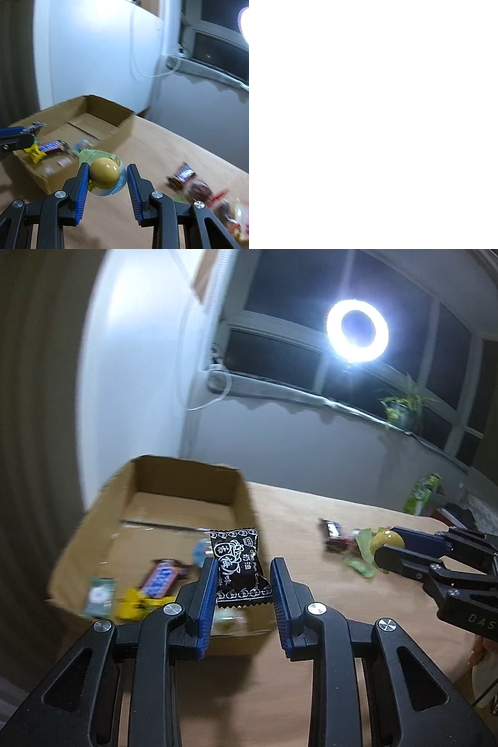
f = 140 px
the surface at [220, 83] camera depth (centimetres): 58.9
the surface at [215, 90] camera depth (centimetres): 61.7
the jelly cup at [104, 175] camera depth (centimetres): 10.5
the surface at [116, 215] camera depth (centimetres): 18.6
the surface at [110, 207] camera depth (centimetres): 19.7
the surface at [48, 202] camera depth (centimetres): 6.1
